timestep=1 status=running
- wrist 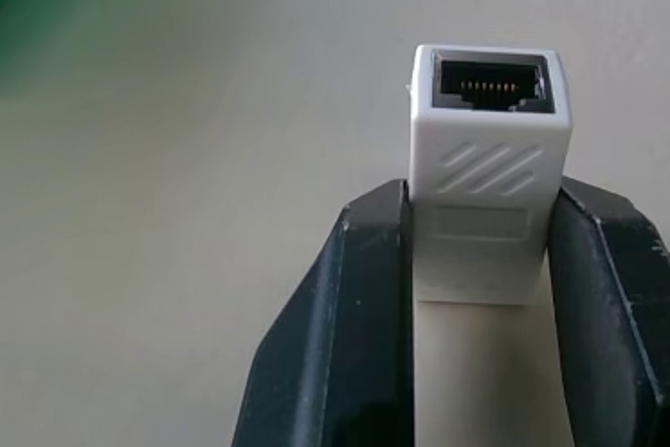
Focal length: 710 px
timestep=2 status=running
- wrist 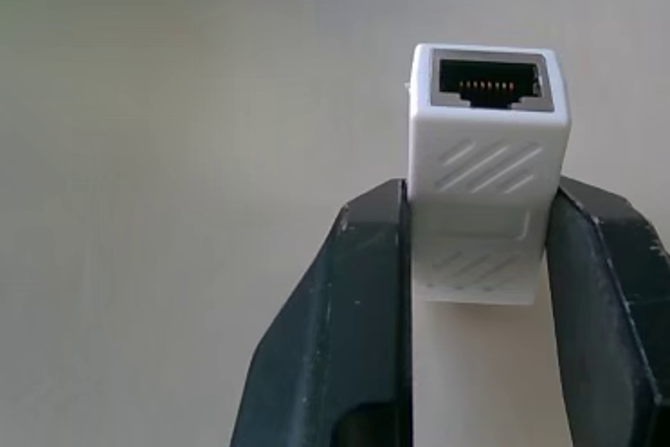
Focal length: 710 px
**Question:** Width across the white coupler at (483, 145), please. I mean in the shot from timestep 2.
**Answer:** about 0.019 m

